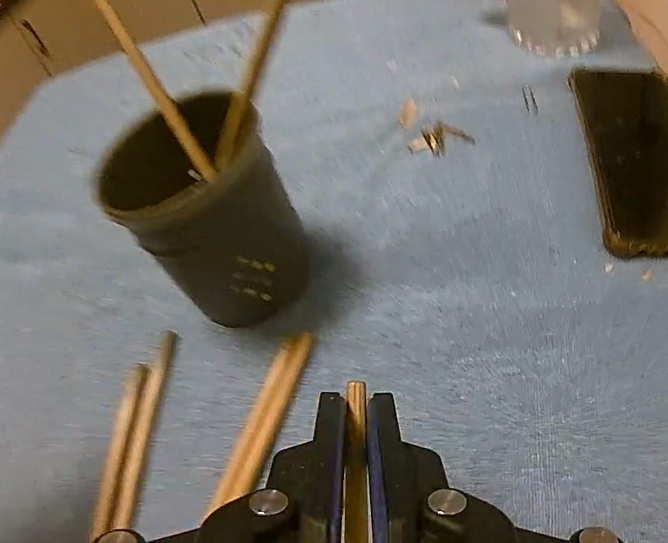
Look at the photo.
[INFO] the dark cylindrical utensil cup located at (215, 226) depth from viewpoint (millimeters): 197
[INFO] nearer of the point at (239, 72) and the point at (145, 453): point at (145, 453)
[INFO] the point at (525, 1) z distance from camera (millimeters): 312
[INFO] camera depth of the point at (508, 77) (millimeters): 323
